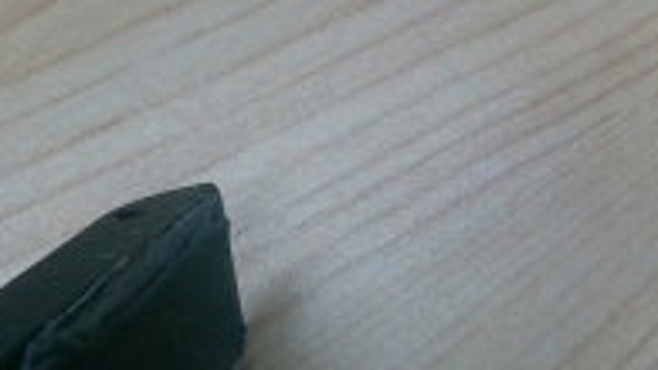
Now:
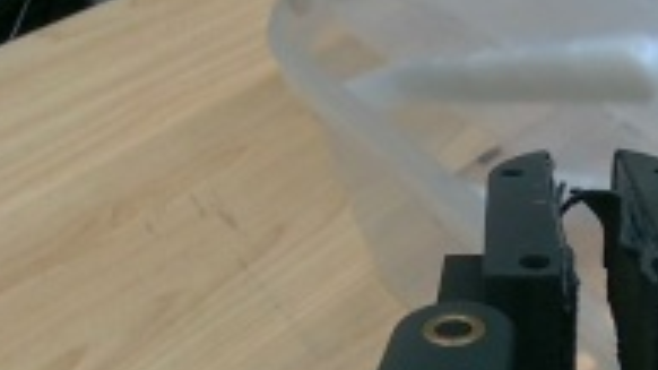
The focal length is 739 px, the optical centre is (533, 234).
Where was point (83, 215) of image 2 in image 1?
out of view
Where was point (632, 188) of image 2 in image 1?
on the gripper
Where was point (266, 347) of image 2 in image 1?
out of view
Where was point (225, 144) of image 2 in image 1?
out of view
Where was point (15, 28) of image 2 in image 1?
out of view
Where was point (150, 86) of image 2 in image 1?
out of view
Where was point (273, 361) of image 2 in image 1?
out of view
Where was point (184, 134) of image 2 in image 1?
out of view
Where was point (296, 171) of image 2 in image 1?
out of view
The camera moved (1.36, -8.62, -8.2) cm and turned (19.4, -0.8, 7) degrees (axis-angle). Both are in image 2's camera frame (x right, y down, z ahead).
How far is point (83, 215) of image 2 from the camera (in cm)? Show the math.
In image 1: out of view, so can't triangulate
Depth ≈ 31.0 cm
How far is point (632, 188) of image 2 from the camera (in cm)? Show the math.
In image 1: it moves with the camera, so can't triangulate
Depth ≈ 10.7 cm
